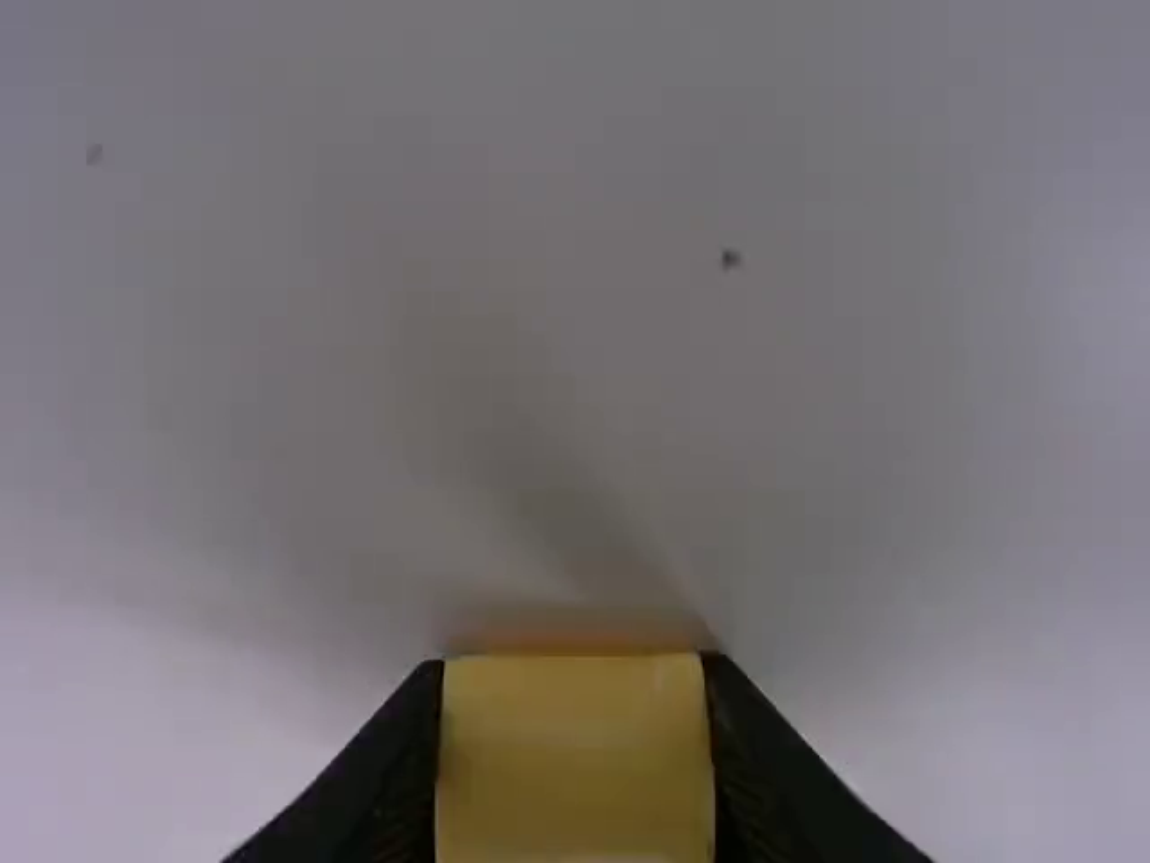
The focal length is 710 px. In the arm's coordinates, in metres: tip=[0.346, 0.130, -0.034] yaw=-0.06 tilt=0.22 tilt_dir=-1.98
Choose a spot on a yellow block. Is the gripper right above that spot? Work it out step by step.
Yellow block: at (575, 765)
Spot straight below the gripper: (582, 698)
Offset right in the image ≈ 0.001 m
Offset up in the image ≈ 0.006 m (measured parallel to the ground, though from here the point appears below the landing spot)
Image right, in the arm's axes = (cos(yaw), sin(yaw)) = (cos(-0.06), sin(-0.06)) = (0.998, -0.060)
Image up, in the arm's axes = (-sin(yaw), cos(yaw)) = (0.060, 0.998)
Move = offset right · image right + offset up · image up = 0.001 · (0.998, -0.060) + 0.006 · (0.060, 0.998) = (0.001, 0.006) m
Goal = tip + move = (0.346, 0.130) + (0.001, 0.006) = (0.347, 0.136) m
Length of the move = √(0.001² + 0.006²) = 0.006 m
Lined up (within 0.02 m)? 0.006 < 0.02, so yes
